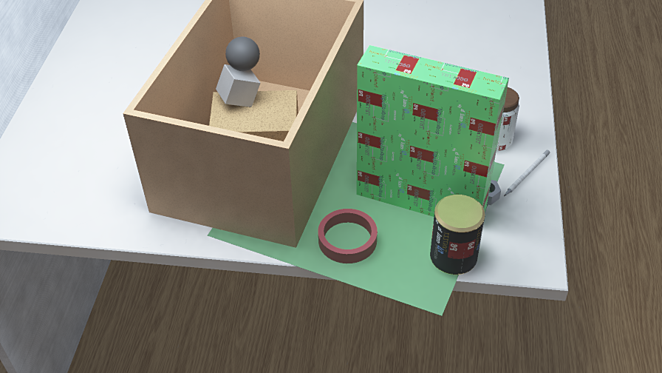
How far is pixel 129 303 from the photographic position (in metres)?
2.047

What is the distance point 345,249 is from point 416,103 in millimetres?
254

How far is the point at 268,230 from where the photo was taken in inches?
52.23

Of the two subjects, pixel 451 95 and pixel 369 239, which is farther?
pixel 369 239

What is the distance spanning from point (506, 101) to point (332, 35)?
32.7cm

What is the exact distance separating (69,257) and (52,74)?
0.444m

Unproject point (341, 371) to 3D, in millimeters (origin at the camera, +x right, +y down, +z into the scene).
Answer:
(24, 421, 1905)

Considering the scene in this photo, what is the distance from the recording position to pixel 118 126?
154.2 cm

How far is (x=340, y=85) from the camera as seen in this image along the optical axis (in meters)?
1.395

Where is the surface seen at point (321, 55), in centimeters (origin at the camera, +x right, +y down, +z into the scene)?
(-1.8, -23.8, 152.6)

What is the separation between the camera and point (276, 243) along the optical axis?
1.344 m

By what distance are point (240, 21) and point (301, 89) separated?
17.4cm

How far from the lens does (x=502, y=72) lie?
1.628 meters

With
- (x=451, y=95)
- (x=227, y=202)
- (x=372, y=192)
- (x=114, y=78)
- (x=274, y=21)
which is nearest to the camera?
(x=451, y=95)

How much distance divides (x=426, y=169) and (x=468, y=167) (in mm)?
71

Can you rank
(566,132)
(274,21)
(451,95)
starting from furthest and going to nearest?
(566,132) → (274,21) → (451,95)

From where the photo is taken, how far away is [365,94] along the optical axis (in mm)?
1245

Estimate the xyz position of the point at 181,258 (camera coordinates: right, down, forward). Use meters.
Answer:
(-0.239, 0.115, 1.336)

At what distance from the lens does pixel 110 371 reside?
191.7cm

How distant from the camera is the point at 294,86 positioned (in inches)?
63.05

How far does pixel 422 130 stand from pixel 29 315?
0.940 metres

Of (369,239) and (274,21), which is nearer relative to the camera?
(369,239)

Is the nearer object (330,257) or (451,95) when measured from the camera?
(451,95)
